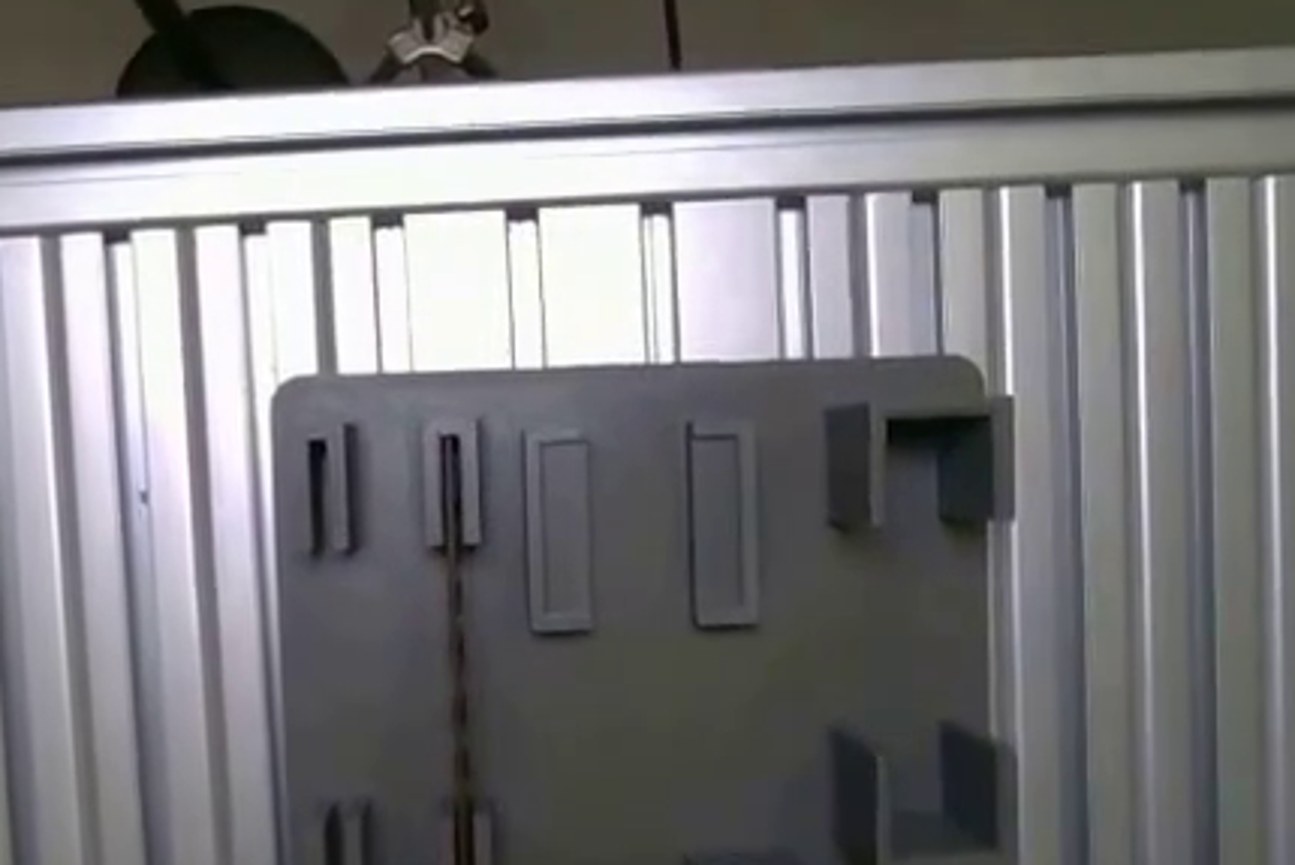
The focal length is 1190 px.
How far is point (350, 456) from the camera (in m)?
0.332
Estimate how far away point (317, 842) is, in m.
0.330
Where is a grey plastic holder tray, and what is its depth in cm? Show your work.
Location: (724, 562)
Edges: (283, 737), (985, 720)
Size in the image = sqrt((985 - 283)**2 + (737 - 720)**2) = 702 px
Actual size ~ 20.5 cm
Distance = focal length * actual size / size in the image = 1190 * 20.5 / 702 = 34.8 cm
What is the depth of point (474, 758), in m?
0.348
